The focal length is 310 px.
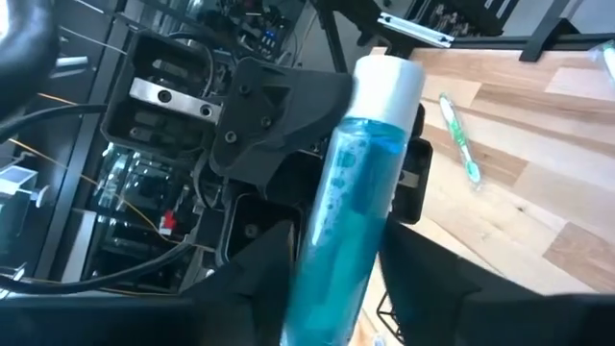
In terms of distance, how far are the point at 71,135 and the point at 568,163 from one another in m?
5.07

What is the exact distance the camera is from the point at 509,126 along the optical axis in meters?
0.42

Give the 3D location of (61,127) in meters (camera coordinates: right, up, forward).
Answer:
(-3.214, 0.633, 3.998)

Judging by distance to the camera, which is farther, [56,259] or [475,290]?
[56,259]

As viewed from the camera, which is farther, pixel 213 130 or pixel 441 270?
pixel 213 130

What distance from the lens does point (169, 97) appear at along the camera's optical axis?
14.8cm

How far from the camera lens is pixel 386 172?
0.301ft

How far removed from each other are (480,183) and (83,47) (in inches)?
190.38

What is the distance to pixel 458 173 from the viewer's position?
46.7cm

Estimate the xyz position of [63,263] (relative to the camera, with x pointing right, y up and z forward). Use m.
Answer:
(-3.506, -1.253, 4.395)

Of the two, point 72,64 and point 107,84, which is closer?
point 72,64

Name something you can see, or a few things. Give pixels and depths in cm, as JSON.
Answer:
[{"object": "cap", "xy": [390, 74], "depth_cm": 9.3}]

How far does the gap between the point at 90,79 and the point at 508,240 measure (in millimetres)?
4842

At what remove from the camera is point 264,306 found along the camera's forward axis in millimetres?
64

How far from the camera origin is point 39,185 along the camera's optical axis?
160.44 inches

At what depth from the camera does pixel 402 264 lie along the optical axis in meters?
0.08

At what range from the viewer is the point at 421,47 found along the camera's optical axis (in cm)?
65.5

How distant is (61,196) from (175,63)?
17.140 feet
